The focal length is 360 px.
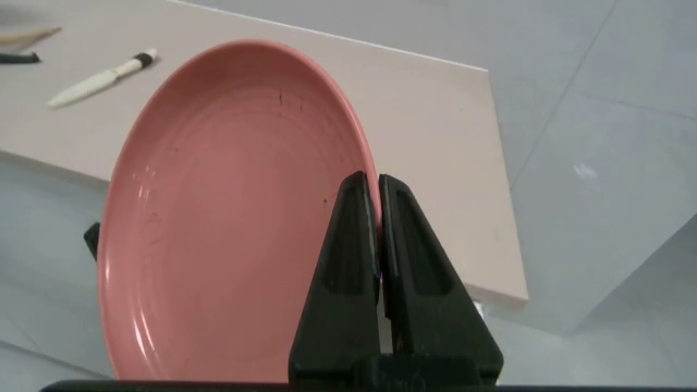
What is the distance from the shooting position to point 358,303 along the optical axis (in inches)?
3.03

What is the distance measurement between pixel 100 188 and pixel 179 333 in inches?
10.69

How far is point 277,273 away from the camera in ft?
0.507

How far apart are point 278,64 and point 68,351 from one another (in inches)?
31.08

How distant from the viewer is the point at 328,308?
76 millimetres

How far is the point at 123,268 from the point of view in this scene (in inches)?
7.27

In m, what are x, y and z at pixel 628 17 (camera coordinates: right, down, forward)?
(0.484, -0.304, 0.607)

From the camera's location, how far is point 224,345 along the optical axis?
0.161 meters

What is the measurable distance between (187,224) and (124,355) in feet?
0.223

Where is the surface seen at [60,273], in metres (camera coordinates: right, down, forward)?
(-0.386, 0.107, 0.476)

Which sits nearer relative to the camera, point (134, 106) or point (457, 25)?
point (134, 106)

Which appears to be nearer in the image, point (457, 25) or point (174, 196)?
point (174, 196)

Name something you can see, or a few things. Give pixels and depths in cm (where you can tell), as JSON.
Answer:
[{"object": "beige counter", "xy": [424, 114]}, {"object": "pink plate", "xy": [228, 207], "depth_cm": 17.3}, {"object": "white knife", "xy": [104, 80]}]

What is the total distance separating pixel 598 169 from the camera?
770 millimetres

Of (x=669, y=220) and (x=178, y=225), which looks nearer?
(x=178, y=225)

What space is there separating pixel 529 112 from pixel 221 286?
756 mm

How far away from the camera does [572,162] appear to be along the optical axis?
0.778m

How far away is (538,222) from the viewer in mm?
889
